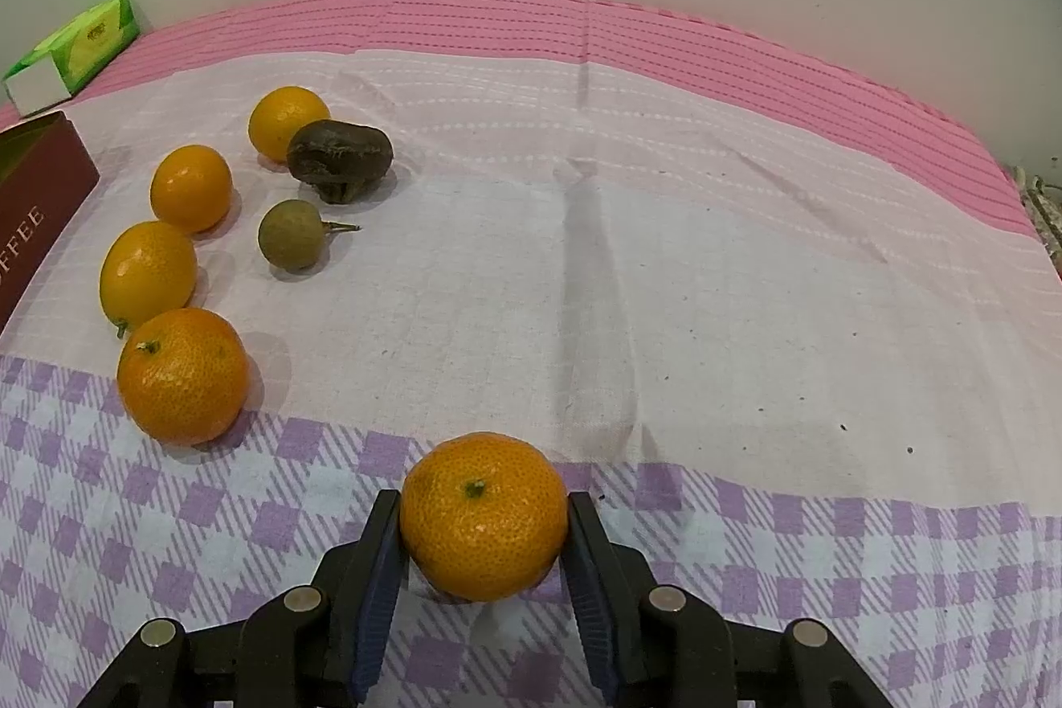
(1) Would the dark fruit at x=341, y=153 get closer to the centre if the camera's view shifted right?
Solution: no
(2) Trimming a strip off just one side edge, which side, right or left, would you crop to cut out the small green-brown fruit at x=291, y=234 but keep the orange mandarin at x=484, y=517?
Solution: left
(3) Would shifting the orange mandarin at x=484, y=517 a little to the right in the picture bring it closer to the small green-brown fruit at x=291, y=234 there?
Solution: no
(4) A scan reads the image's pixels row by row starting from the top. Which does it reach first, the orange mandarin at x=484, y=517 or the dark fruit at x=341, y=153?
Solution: the dark fruit
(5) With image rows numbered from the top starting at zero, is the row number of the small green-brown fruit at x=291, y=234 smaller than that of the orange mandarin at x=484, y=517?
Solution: yes
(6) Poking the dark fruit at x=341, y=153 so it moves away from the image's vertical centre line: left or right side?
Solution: right
